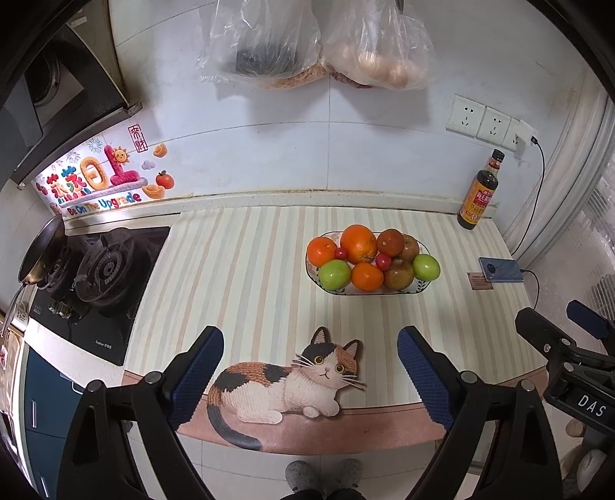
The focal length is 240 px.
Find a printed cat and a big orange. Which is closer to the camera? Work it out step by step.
Printed cat: pixel (257, 391), depth ≈ 35.4 cm
Big orange: pixel (357, 238), depth ≈ 44.3 cm
Compare the depths: 35.4 < 44.3
Closer to the camera: printed cat
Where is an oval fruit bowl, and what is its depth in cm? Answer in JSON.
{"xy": [417, 285], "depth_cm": 44.8}
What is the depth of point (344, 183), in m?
0.562
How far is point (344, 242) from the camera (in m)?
0.458
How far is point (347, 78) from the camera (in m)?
0.309
